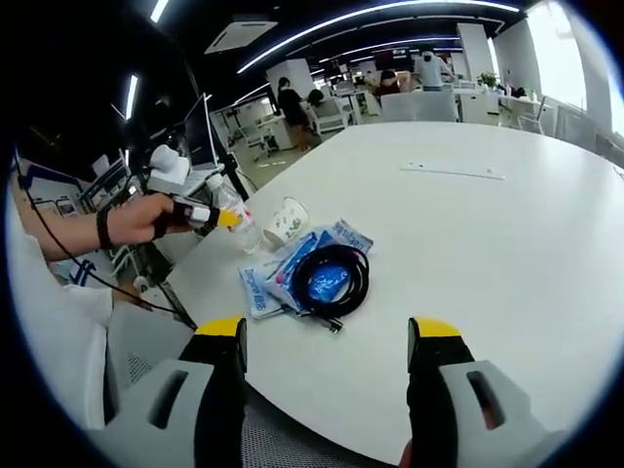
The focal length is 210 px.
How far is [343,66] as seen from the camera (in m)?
2.704

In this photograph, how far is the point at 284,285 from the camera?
0.889 ft

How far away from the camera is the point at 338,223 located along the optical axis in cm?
37.8

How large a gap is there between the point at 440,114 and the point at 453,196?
0.846 meters

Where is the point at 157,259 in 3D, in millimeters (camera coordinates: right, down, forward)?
(-1727, 329, 1635)

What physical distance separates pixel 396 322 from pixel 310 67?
5.068 m

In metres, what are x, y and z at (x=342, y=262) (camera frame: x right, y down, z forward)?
(0.031, 0.050, 0.300)

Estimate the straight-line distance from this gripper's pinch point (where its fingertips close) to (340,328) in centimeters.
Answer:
12.1

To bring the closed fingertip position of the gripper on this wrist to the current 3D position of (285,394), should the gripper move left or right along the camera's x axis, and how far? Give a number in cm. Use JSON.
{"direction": "left", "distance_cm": 5.4}

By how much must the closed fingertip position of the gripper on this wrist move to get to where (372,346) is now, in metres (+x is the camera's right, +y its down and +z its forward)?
(0.048, 0.081, 0.076)

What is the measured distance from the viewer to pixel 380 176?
514 millimetres

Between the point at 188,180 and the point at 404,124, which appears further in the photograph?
the point at 404,124

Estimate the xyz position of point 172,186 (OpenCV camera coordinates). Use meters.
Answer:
(-0.234, -0.066, 0.255)

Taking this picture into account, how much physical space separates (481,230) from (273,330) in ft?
1.201

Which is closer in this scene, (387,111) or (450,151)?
(450,151)

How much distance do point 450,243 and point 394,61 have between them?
3.474 meters

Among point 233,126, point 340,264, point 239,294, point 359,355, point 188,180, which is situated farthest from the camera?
point 233,126

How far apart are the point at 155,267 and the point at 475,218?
2486mm

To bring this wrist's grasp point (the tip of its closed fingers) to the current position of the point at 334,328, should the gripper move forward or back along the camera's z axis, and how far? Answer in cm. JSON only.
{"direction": "forward", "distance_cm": 10.3}

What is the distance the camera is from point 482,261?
0.231 metres

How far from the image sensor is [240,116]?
13.951 feet

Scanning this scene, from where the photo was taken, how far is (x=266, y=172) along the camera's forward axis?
339.5cm

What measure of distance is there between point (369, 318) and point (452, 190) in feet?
1.090

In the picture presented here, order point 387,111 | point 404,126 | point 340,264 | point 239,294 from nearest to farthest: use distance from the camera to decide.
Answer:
point 340,264
point 239,294
point 404,126
point 387,111

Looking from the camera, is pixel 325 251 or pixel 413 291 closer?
pixel 413 291

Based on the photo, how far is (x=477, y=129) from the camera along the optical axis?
64.6 cm

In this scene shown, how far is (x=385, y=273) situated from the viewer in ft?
0.923
